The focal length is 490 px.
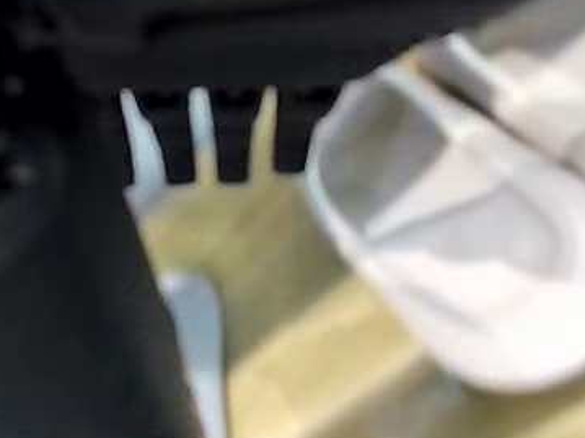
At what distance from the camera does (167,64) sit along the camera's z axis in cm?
5.8

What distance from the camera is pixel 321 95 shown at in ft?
0.283

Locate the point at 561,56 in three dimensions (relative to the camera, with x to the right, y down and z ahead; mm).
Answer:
(113, -70, 221)

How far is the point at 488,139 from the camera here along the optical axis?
23.5cm

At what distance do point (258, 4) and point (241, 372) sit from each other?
0.324m

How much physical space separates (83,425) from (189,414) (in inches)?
0.94

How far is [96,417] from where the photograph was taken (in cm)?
6.8

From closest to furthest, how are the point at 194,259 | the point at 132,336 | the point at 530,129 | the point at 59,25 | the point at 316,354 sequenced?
1. the point at 59,25
2. the point at 132,336
3. the point at 530,129
4. the point at 316,354
5. the point at 194,259

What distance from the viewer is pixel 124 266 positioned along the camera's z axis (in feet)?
0.220

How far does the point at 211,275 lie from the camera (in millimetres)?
429

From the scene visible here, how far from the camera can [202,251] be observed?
447 millimetres

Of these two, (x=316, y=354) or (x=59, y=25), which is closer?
(x=59, y=25)

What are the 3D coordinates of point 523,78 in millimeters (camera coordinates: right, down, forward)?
(102, -63, 230)

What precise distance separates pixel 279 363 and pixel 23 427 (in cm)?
26.8

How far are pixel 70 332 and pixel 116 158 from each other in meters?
0.024

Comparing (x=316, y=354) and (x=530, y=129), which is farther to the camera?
(x=316, y=354)

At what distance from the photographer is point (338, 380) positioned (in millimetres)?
276
